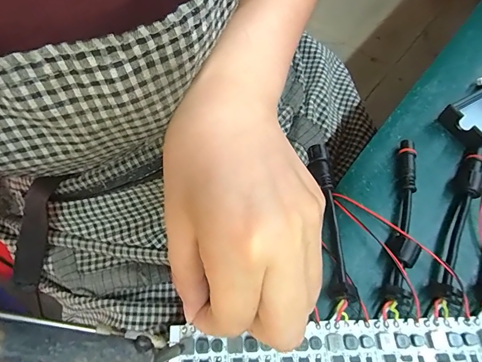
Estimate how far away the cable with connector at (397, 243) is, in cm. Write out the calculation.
Endpoints: (412, 143), (395, 319)
Actual size ≈ 9.8 cm
Apparent size = √((412 − 395)² + (319 − 143)²) = 177 px
Focal length ≈ 350 px
Distance = focal length × actual size ÷ apparent size = 350 × 9.8 ÷ 177 = 19.4 cm
